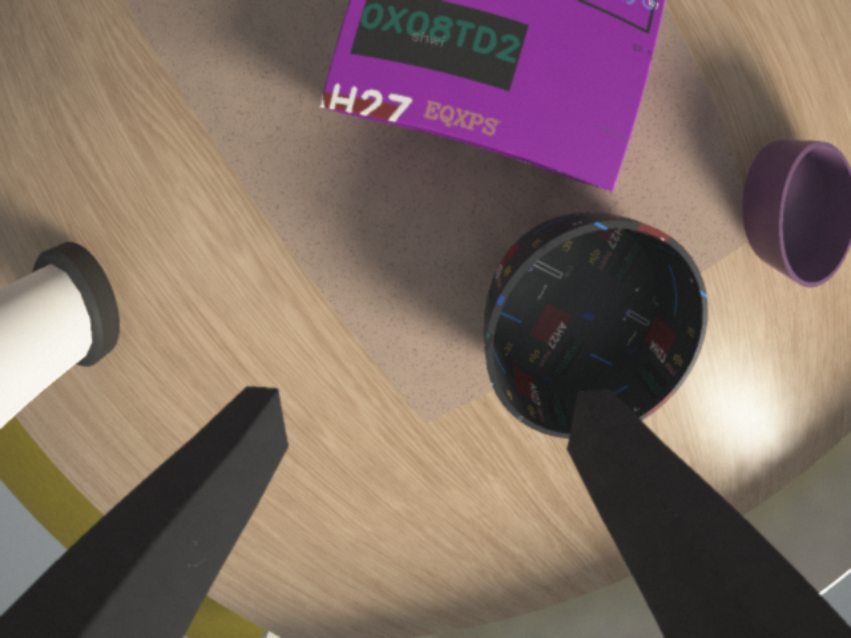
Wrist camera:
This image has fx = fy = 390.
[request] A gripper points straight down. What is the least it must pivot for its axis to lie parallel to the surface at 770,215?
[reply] 2 deg
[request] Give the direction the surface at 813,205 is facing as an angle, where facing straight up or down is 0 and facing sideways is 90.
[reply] 0 deg
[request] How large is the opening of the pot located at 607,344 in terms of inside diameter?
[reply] 0.096 m
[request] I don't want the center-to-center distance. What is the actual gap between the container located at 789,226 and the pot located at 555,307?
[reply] 0.059 m
